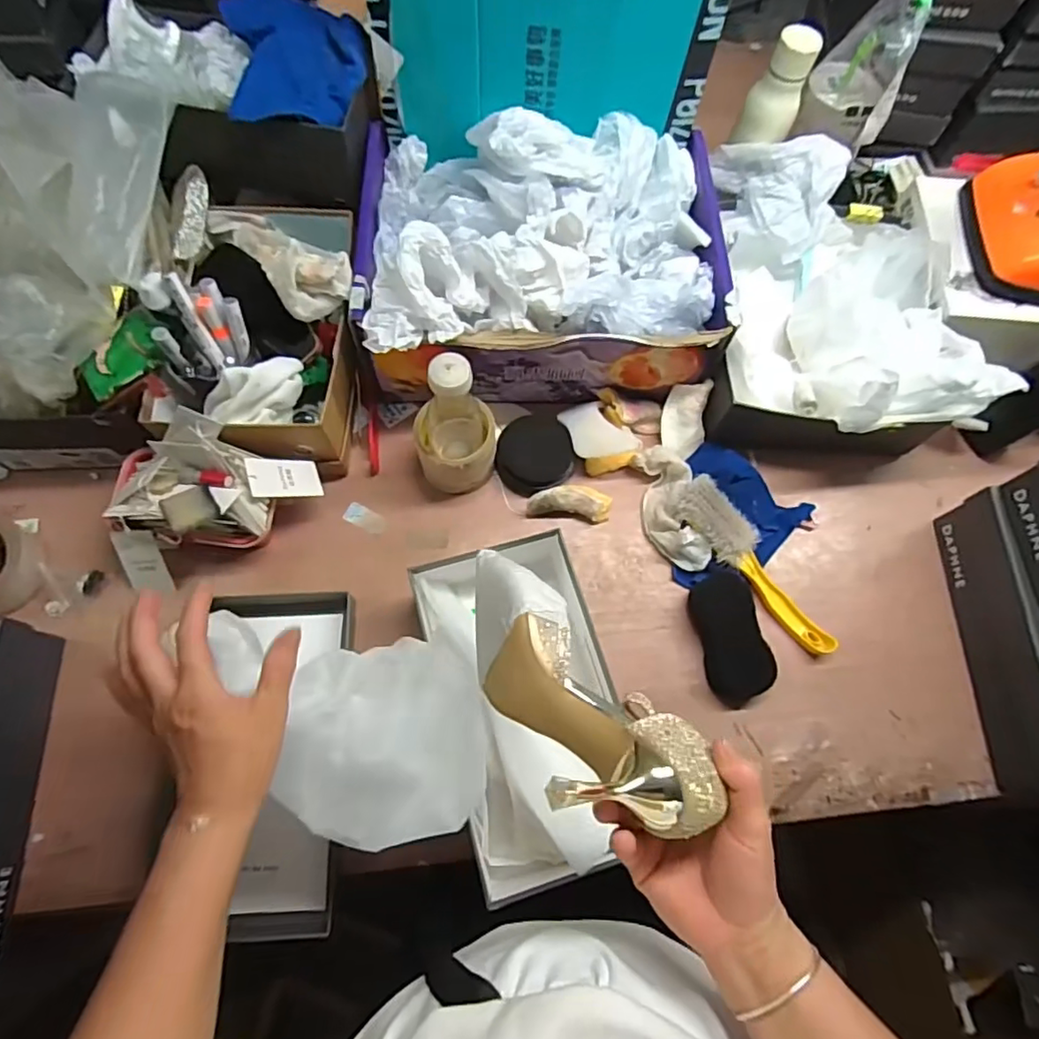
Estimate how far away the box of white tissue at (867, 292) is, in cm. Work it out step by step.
Edge pixels: (714, 389), (1028, 387)
Real span across the view: about 37.9 cm
Span in pixels = sqrt((1028 - 714)^2 + (389 - 387)^2) = 314 px
Focal length: about 590 px
Distance = focal length * real span / span in pixels = 590 * 37.9 / 314 = 71.2 cm
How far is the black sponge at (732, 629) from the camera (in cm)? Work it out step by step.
Edge pixels: (709, 568), (753, 699)
Real span across the view: about 14.8 cm
Span in pixels = sqrt((753 - 709)^2 + (699 - 568)^2) = 138 px
Distance = focal length * real span / span in pixels = 590 * 14.8 / 138 = 63.3 cm
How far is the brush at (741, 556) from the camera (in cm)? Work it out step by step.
Edge pixels: (685, 485), (830, 655)
Real span across the view: about 24.9 cm
Span in pixels = sqrt((830 - 685)^2 + (655 - 485)^2) = 223 px
Distance = focal length * real span / span in pixels = 590 * 24.9 / 223 = 65.9 cm
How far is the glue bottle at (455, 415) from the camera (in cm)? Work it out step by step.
Edge pixels: (438, 355), (468, 493)
Real span across the view: about 15.0 cm
Span in pixels = sqrt((468 - 438)^2 + (493 - 355)^2) = 141 px
Distance = focal length * real span / span in pixels = 590 * 15.0 / 141 = 62.8 cm
